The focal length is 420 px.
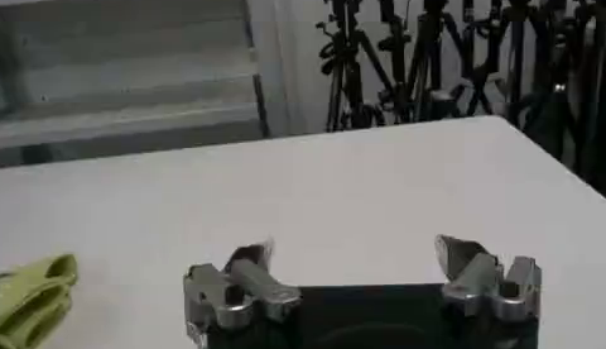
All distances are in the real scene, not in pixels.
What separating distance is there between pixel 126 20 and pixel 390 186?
1302 mm

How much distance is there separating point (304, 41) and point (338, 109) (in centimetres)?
48.3

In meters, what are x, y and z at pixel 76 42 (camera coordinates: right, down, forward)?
(-0.773, -0.454, 1.503)

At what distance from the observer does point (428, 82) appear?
1291 millimetres

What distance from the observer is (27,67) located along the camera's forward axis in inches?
60.93

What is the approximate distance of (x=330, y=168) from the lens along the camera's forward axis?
580mm

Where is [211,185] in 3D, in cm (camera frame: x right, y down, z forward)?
(-12.3, 1.4, 58.8)

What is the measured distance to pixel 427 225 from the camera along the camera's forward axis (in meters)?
0.42

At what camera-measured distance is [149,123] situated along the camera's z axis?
1205mm

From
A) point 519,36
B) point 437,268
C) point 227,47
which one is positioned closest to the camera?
point 437,268

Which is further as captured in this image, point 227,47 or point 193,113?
point 227,47

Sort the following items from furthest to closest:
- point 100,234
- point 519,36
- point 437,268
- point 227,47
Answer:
1. point 227,47
2. point 519,36
3. point 100,234
4. point 437,268

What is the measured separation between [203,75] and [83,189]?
963 mm

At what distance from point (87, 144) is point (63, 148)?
9.4cm

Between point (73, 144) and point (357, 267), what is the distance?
1.52 m

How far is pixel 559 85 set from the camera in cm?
108.3

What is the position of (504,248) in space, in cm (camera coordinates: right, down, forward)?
(18.5, 6.8, 36.7)

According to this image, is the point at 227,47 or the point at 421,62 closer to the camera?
the point at 421,62

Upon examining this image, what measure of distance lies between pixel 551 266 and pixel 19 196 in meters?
0.69

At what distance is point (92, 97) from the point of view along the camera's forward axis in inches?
60.08

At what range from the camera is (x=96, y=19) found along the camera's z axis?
1.47 meters

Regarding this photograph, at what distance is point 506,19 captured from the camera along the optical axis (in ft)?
3.99

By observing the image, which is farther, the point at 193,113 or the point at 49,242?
the point at 193,113
